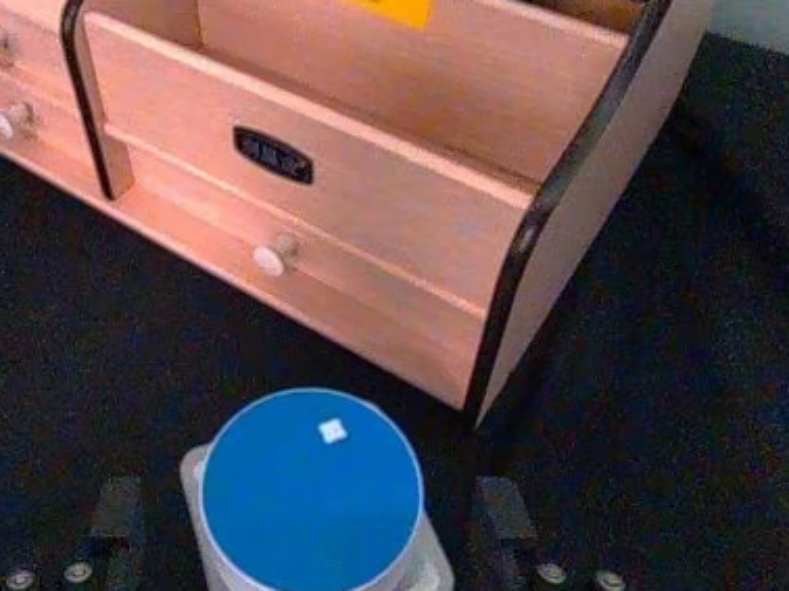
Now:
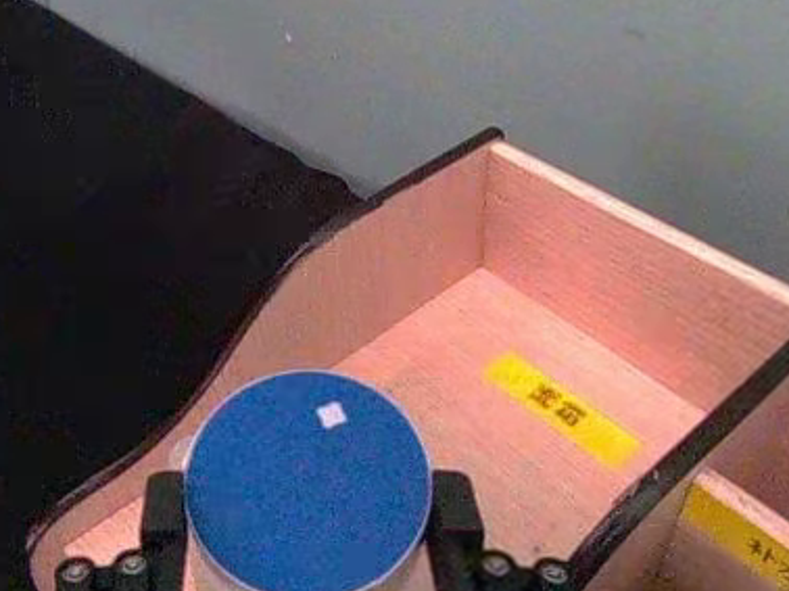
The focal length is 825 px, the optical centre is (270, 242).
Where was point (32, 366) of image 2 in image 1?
out of view
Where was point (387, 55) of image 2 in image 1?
out of view
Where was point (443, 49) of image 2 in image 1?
out of view
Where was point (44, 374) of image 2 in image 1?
out of view
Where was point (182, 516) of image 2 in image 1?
on the gripper
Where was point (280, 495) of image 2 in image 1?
moved
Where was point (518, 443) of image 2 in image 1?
out of view
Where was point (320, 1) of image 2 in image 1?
out of view
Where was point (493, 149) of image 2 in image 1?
out of view
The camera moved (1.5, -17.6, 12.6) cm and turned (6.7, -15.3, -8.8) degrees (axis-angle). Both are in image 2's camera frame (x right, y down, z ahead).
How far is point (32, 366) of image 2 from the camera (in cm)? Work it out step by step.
In image 1: out of view, so can't triangulate
Depth by eye ~ 40.4 cm
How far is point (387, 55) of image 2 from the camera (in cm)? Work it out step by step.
In image 1: out of view, so can't triangulate
Depth by eye ~ 40.8 cm
